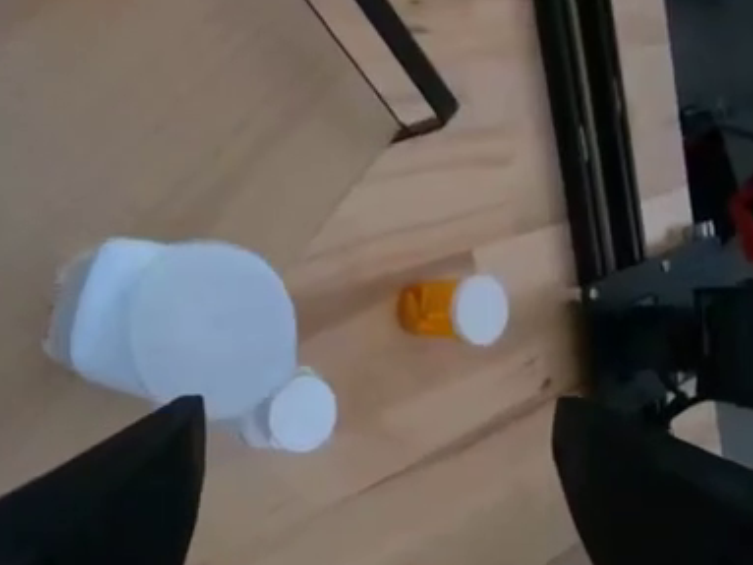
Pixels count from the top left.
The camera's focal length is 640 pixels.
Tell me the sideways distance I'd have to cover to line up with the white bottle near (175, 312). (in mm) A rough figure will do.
43 millimetres to the left.
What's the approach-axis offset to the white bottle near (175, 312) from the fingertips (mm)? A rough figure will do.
32 millimetres.
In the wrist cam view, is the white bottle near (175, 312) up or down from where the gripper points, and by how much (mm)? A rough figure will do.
10 millimetres up.
